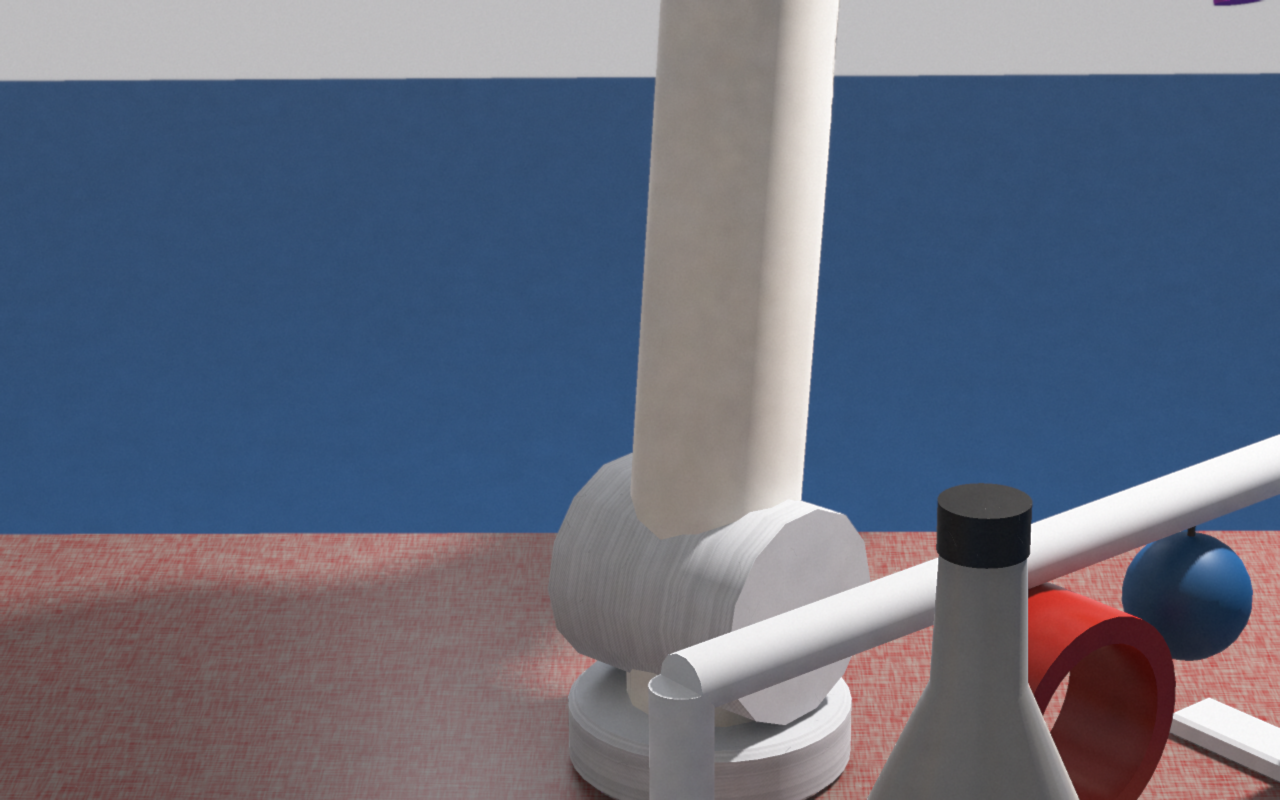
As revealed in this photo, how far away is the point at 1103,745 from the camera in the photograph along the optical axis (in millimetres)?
1207

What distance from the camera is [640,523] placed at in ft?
4.399

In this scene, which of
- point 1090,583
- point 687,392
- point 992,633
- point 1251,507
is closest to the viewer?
point 992,633

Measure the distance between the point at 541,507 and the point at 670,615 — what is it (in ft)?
6.972

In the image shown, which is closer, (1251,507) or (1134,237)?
(1251,507)

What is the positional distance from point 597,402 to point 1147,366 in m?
0.755

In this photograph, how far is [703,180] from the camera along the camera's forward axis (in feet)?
4.202

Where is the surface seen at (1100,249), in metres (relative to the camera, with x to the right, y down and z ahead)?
(0.707, -0.231, 4.399)

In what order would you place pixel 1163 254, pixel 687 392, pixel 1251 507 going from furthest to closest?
pixel 1163 254 → pixel 1251 507 → pixel 687 392

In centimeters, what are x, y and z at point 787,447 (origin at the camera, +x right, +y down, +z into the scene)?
(6.8, 2.2, 132.5)

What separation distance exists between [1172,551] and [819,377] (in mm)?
2623

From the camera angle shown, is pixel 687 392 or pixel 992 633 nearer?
pixel 992 633

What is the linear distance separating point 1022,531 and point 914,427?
2790 mm

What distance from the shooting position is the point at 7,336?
4.062 metres

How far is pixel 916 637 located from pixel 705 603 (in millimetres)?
252

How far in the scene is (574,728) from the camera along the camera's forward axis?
1.372 metres

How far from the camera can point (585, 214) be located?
4606 mm

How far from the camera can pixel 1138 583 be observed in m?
1.246

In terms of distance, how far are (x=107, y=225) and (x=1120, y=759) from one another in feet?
11.687

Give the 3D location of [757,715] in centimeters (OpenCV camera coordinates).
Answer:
(5.4, 14.6, 132.6)

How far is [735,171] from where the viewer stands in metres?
1.276

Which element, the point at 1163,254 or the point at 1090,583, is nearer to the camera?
the point at 1090,583

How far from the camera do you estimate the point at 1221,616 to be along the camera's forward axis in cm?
123.5
